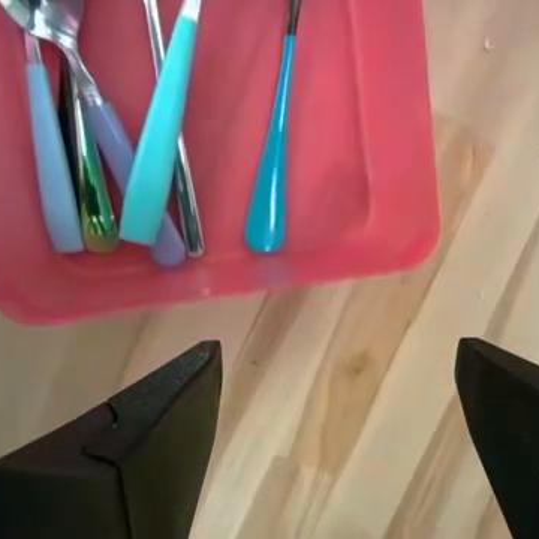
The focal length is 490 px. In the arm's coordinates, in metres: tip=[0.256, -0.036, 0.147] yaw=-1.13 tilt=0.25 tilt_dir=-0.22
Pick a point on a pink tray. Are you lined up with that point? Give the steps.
Pink tray: pixel (363, 195)
Where the gripper would land: (271, 268)
Error right in the image ≈ 0.053 m
Error up in the image ≈ 0.037 m
Image right, in the arm's axes = (cos(yaw), sin(yaw)) = (cos(-1.13), sin(-1.13)) = (0.427, -0.904)
Image up, in the arm's axes = (-sin(yaw), cos(yaw)) = (0.904, 0.427)
Move = error right × image right + error up × image up = 0.053 × (0.427, -0.904) + 0.037 × (0.904, 0.427) = (0.056, -0.032) m
Target = tip + move = (0.256, -0.036) + (0.056, -0.032) = (0.312, -0.068) m
Length of the move = √(0.056² + (-0.032)²) = 0.064 m
Lined up (within 0.02 m)? 0.064 ≥ 0.02, so no
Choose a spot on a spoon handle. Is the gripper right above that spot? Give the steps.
Spoon handle: pixel (57, 196)
Where the gripper would land: (271, 268)
Error right in the image ≈ -0.104 m
Error up in the image ≈ 0.038 m
Image right, in the arm's axes = (cos(yaw), sin(yaw)) = (cos(-1.13), sin(-1.13)) = (0.427, -0.904)
Image up, in the arm's axes = (-sin(yaw), cos(yaw)) = (0.904, 0.427)
Move = error right × image right + error up × image up = -0.104 × (0.427, -0.904) + 0.038 × (0.904, 0.427) = (-0.010, 0.110) m
Target = tip + move = (0.256, -0.036) + (-0.010, 0.110) = (0.246, 0.074) m
Length of the move = √((-0.010)² + 0.110²) = 0.110 m
Lined up (within 0.02 m)? 0.110 ≥ 0.02, so no
